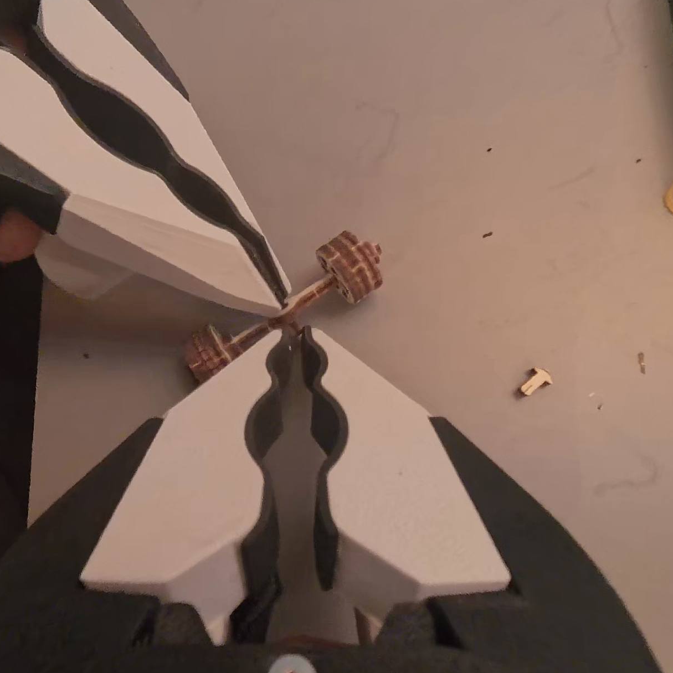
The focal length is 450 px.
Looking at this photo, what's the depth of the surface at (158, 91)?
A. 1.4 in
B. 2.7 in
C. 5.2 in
C.
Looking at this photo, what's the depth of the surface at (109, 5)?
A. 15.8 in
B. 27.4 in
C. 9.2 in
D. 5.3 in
D.
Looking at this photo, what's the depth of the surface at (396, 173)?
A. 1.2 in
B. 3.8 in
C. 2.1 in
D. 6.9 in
D.
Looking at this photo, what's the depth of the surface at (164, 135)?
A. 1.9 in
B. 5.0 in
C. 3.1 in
B.
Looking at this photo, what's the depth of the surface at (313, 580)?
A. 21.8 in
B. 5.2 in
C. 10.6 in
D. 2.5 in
B.
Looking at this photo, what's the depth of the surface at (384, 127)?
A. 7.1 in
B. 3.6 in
A.
